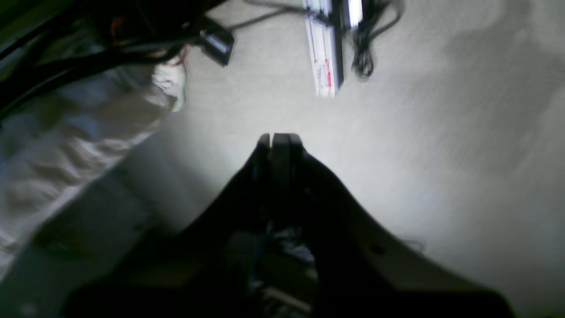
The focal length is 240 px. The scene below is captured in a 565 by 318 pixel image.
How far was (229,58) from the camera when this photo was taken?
0.431 m
